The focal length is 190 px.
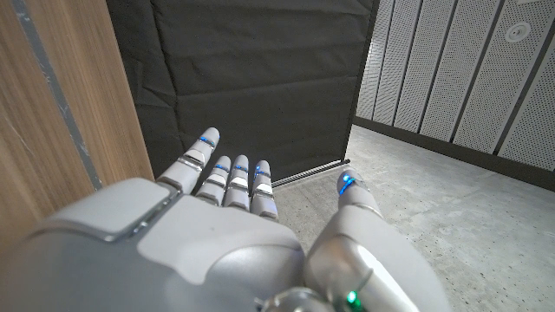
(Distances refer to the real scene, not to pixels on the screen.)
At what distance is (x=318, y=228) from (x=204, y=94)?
0.546 meters

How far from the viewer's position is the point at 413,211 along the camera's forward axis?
736 mm

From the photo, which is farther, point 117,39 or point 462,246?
point 462,246

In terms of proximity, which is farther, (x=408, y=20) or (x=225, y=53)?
(x=408, y=20)

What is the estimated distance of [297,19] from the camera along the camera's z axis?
2.045 feet

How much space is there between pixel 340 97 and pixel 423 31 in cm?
89.9

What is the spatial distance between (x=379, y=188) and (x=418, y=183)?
0.697 ft

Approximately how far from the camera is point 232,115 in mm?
643

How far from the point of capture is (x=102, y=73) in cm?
29.4

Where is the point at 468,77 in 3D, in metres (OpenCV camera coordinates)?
(1.074, -0.423, 1.058)

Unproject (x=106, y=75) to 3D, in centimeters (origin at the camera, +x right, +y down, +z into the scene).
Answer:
(-26.5, -12.4, 30.4)

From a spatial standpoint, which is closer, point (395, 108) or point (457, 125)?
point (457, 125)

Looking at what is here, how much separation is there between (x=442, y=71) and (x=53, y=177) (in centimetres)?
164.7

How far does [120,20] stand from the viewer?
431 mm

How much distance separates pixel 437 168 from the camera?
3.412 ft

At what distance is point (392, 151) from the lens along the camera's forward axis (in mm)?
1257

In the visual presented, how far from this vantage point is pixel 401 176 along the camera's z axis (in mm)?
973

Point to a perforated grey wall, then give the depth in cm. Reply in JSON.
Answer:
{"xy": [469, 78], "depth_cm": 105.6}
